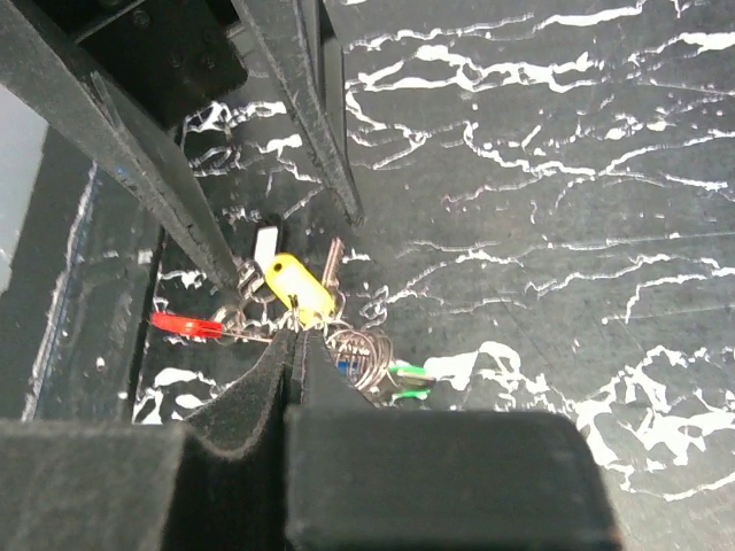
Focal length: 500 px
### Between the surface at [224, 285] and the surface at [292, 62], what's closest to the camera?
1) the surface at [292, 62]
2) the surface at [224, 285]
1

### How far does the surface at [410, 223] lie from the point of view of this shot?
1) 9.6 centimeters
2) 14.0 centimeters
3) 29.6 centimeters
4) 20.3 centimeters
3

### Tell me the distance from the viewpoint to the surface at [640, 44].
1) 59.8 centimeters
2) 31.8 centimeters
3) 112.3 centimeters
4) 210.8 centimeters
2

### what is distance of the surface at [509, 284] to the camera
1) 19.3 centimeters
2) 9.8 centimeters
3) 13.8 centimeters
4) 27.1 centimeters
4

